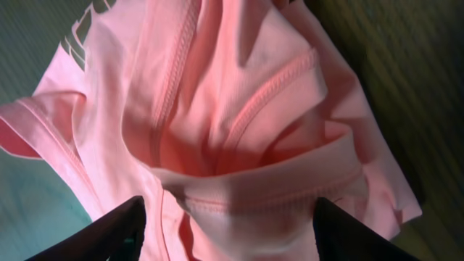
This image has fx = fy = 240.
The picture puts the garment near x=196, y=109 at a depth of 5.3 in.
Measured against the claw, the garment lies left.
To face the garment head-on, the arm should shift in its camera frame up.
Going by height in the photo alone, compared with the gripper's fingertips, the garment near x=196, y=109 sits higher.
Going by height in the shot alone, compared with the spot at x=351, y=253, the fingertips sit higher.
